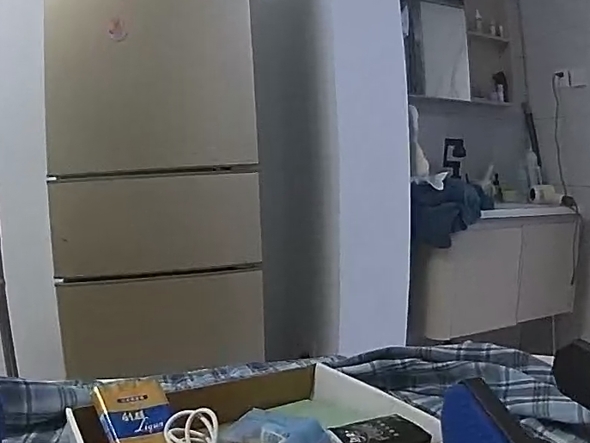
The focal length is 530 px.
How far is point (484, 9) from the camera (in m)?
1.974
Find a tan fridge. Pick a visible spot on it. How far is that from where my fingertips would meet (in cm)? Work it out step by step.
Where the fingertips would meet: at (222, 365), depth ≈ 13.1 cm
Tan fridge: at (145, 6), depth ≈ 121.0 cm
Forward = object depth - fingertip depth = 121.0 - 13.1 = 107.9 cm
Right of the fingertips ≈ -19.1 cm
Down from the fingertips ≈ -57.9 cm
Distance = √(forward² + right² + down²) = √(107.9² + (-19.1)² + (-57.9)²) = 123.9 cm
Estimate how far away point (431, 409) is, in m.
0.451
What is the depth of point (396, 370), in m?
0.505
